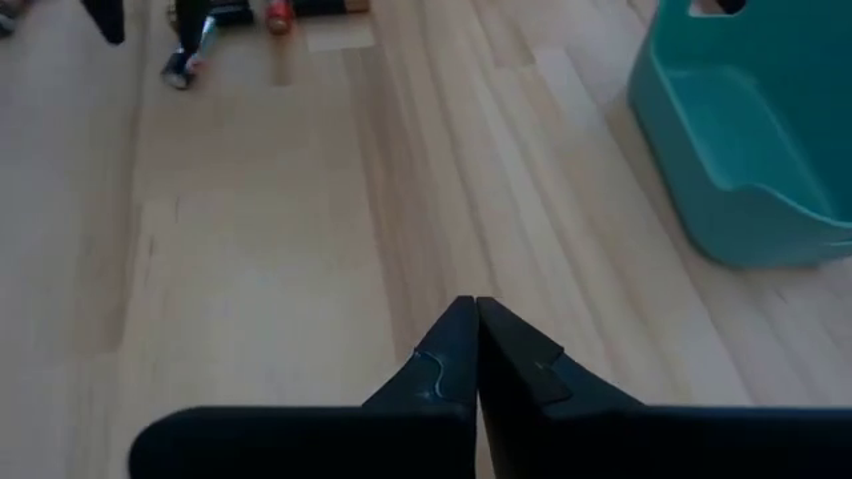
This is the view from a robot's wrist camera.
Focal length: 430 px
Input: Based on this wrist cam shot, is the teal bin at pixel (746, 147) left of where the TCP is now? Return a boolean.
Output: False
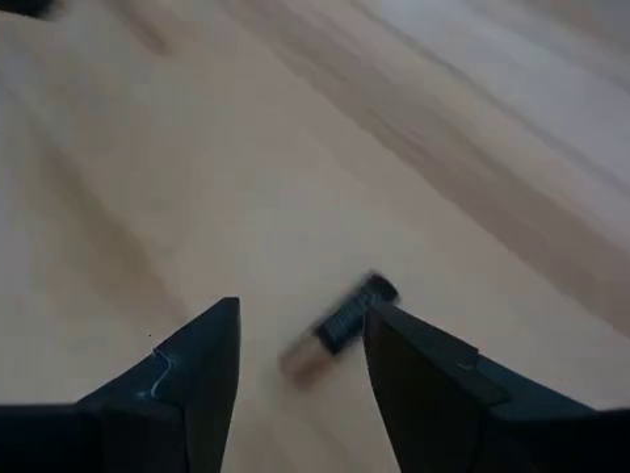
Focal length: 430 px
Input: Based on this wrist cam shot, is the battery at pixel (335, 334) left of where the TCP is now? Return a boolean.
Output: False
